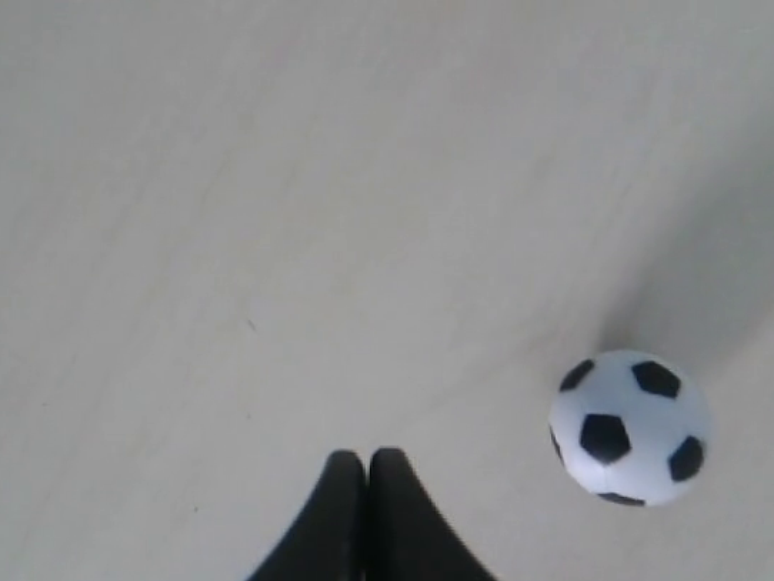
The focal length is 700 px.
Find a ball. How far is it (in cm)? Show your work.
Position in the image: (629, 420)
Edge pixels: (607, 498), (654, 356)
Apparent size = √((654 - 607)² + (498 - 356)²) = 150 px
True size ≈ 3.4 cm
Depth = focal length × true size / apparent size = 700 × 3.4 / 150 = 15.9 cm
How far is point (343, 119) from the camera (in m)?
0.177
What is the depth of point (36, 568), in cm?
20.5
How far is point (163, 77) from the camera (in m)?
0.179
